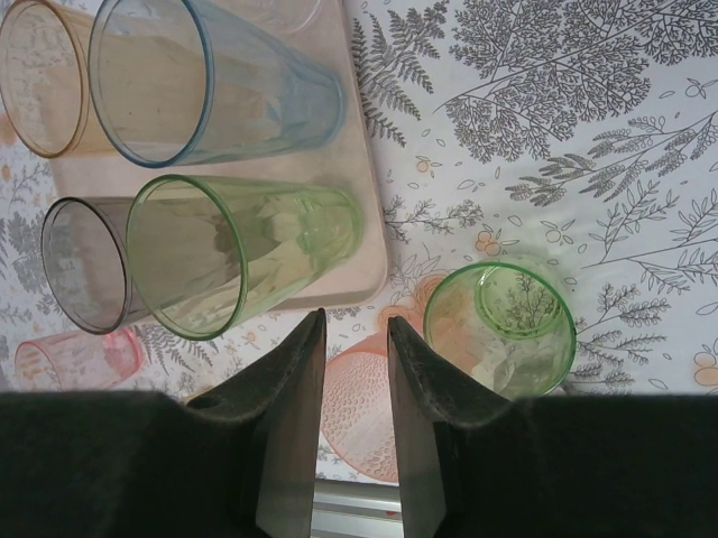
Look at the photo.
Can you confirm the tray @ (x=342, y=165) lies to the right of the end effector? (yes/no)
No

Project the fingertip-to-tray vector onto the approach axis: how long is it?
0.181 meters

